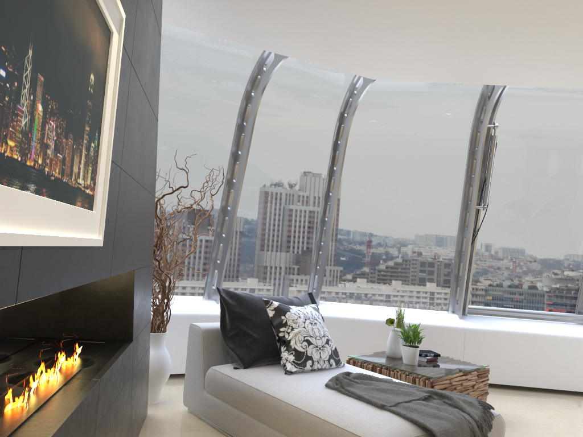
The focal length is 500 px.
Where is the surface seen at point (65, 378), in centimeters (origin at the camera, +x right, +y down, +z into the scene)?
(-86, 61, 193)

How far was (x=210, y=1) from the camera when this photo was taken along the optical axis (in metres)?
3.30

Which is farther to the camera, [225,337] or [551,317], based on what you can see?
[551,317]

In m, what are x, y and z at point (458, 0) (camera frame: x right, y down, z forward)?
(1.01, -1.32, 3.06)

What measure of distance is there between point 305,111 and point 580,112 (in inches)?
115

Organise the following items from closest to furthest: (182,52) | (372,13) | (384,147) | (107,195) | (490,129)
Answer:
(107,195)
(372,13)
(182,52)
(490,129)
(384,147)

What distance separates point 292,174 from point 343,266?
1.31 metres

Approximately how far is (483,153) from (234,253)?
9.66 ft

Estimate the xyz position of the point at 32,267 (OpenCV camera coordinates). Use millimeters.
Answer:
(-576, 109, 1122)

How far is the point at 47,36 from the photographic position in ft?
3.53

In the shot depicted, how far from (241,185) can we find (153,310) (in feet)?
5.14

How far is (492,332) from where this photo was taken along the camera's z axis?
5.51 meters

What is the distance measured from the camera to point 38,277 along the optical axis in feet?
3.84

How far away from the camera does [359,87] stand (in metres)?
5.37

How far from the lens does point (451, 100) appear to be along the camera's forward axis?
541 centimetres

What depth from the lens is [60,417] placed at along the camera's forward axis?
60.2 inches

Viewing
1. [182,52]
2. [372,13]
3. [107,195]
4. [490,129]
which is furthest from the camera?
[490,129]

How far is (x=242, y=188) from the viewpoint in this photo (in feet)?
17.8

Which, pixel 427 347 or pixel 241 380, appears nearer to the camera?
pixel 241 380

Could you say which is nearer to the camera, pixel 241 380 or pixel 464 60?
pixel 241 380

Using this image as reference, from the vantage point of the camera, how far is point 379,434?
2550mm

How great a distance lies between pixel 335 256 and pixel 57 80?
5062mm

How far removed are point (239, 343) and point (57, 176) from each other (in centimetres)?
275
